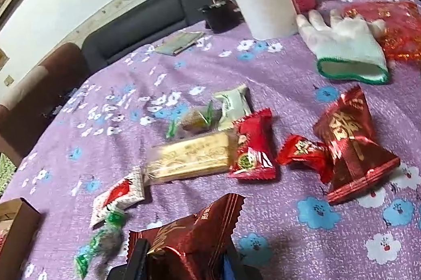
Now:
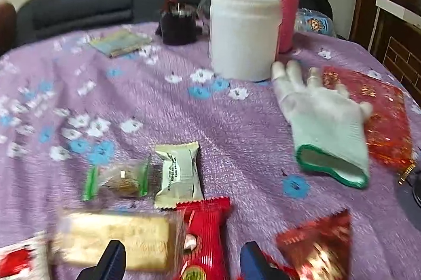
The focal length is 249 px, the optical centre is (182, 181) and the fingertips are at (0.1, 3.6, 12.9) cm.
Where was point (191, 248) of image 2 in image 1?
[243, 142]
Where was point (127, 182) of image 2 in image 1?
[196, 118]
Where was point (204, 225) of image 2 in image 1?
[251, 127]
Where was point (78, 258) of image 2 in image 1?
[165, 174]
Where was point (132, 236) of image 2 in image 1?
[201, 149]
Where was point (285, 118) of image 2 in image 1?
[312, 51]
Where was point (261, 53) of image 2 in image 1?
[282, 11]
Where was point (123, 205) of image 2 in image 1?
[197, 137]
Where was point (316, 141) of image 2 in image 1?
[332, 54]
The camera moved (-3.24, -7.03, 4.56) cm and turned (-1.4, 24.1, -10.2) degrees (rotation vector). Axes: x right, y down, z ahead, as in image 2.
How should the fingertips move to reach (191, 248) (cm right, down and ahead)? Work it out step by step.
Match in image 1: (243, 142)
Lens distortion: small
With the camera's turn undone = (243, 142) rotated by (1.4, -24.1, 10.2) degrees = (144, 138)
Parallax in y = 138 - 248 = -110 px
Pixels from centre = 138 - 181 = -43 px
Depth = (focal length * move down - pixels from centre * move ahead) / parallax = (249 * (-7.03) - (-43) * 4.56) / (-110) = (-1750.47 - (-196.08)) / (-110) = -1554.39 / (-110) = 14.1 cm
Right of the camera = (x - centre x) * depth / focal length = (191 - 182) * 14.1 / 249 = 0.5 cm
Down from the camera = (y - centre y) * depth / focal length = (248 - 181) * 14.1 / 249 = 3.8 cm
From the fingertips = (right, down, depth) - fingertips = (0.5, 3.8, 14.1) - (0.1, 3.6, 12.9) = (0.4, 0.2, 1.2) cm
Between the fingers? maybe
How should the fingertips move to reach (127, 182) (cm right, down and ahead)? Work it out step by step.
Match in image 1: (196, 118)
Lens distortion: small
With the camera's turn undone = (196, 118) rotated by (1.4, -24.1, 10.2) degrees = (100, 101)
Parallax in y = 101 - 182 = -81 px
Pixels from centre = 101 - 181 = -80 px
Depth = (focal length * move down - pixels from centre * move ahead) / parallax = (249 * (-7.03) - (-80) * 4.56) / (-81) = (-1750.47 - (-364.8)) / (-81) = -1385.67 / (-81) = 17.1 cm
Right of the camera = (x - centre x) * depth / focal length = (127 - 182) * 17.1 / 249 = -3.8 cm
Down from the camera = (y - centre y) * depth / focal length = (182 - 181) * 17.1 / 249 = 0.1 cm
From the fingertips = (right, down, depth) - fingertips = (-3.8, 0.1, 17.1) - (0.1, 3.6, 12.9) = (-3.9, -3.5, 4.2) cm
Between the fingers? no
